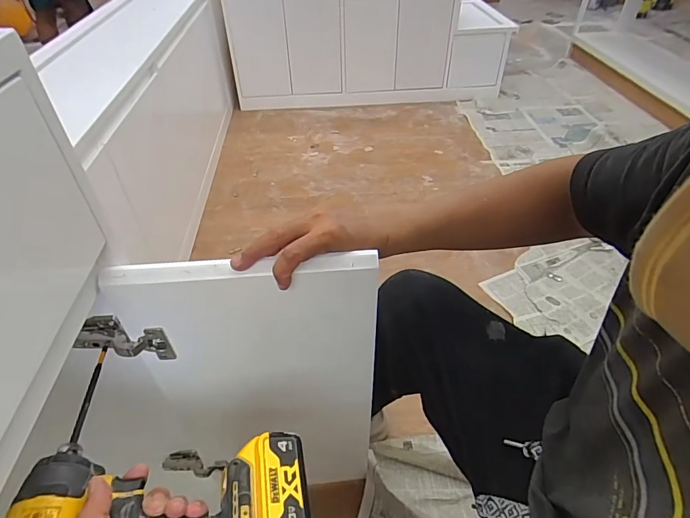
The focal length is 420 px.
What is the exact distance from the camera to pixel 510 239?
0.488 metres

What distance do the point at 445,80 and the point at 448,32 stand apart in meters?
0.216

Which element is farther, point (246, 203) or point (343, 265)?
point (246, 203)

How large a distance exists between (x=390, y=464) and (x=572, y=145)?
1623mm

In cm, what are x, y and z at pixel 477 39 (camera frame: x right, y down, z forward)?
(64.2, -106.1, 202.8)

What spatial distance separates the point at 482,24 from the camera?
2021mm

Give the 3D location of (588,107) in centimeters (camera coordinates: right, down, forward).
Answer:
(124.6, -77.6, 214.6)

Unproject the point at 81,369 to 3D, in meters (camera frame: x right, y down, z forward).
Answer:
(-0.384, 0.161, 0.611)

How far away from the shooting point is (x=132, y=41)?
4.778ft

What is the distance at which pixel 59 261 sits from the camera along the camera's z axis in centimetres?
44.2

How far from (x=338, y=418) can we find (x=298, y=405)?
84 mm

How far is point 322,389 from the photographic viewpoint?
61.8 cm

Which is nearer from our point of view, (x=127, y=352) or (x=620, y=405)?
(x=620, y=405)

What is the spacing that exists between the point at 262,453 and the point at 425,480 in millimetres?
577

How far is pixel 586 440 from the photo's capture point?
371 mm

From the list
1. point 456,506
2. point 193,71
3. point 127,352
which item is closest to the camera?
point 127,352

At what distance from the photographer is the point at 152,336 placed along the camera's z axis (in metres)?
0.499

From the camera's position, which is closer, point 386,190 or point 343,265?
point 343,265

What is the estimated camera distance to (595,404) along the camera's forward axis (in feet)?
1.206

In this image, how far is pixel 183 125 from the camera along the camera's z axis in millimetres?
2149

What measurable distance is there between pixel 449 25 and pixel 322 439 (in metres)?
1.980

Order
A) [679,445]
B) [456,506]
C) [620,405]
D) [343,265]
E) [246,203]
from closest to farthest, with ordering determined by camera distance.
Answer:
[679,445] < [620,405] < [343,265] < [456,506] < [246,203]

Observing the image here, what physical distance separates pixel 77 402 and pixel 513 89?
7.989ft
